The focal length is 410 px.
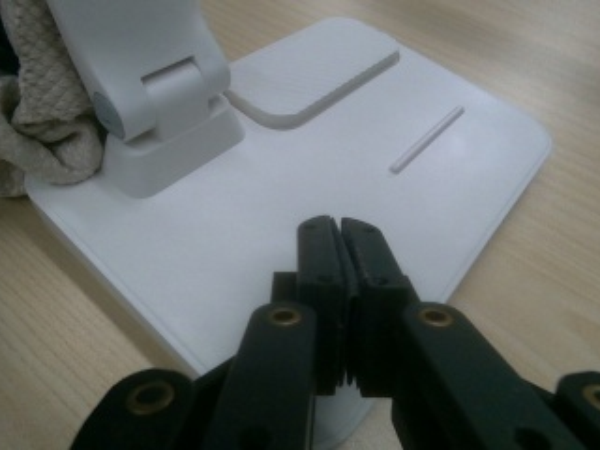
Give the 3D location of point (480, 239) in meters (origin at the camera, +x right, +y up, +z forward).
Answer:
(0.058, -0.005, 0.132)

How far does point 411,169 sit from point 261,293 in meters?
0.073

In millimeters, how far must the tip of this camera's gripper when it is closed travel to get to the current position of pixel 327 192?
28

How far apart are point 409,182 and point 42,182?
0.117 m

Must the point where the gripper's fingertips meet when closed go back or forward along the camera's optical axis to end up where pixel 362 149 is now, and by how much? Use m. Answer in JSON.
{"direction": "forward", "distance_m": 0.037}

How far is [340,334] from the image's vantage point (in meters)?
0.073

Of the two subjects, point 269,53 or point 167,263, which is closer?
point 167,263

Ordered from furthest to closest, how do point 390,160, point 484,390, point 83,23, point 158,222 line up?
1. point 390,160
2. point 158,222
3. point 83,23
4. point 484,390

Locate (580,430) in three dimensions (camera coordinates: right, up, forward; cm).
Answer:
(3.4, -2.5, 5.0)

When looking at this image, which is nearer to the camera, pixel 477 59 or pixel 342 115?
pixel 342 115

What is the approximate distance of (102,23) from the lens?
98 mm

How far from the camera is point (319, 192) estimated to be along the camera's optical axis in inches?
5.26

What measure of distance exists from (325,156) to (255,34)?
12.1cm

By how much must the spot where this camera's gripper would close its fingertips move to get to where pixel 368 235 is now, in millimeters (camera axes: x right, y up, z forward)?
(7, 4, -23)

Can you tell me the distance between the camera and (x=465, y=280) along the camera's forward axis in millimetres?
137

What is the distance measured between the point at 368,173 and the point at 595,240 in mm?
93

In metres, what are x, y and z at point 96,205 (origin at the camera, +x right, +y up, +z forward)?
(-0.059, 0.006, 0.118)

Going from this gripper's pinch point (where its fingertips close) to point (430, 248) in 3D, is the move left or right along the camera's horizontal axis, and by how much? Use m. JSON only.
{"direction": "right", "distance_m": 0.032}

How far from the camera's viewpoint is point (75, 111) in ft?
0.368

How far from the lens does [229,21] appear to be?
0.765 feet

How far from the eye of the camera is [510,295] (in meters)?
0.135

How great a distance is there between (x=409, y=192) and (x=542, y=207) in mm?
65

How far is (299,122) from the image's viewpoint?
0.152 meters

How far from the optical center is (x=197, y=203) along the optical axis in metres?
0.124

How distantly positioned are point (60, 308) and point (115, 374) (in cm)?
2.7

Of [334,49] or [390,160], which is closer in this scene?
[390,160]

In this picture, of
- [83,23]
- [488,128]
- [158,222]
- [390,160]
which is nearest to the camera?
[83,23]
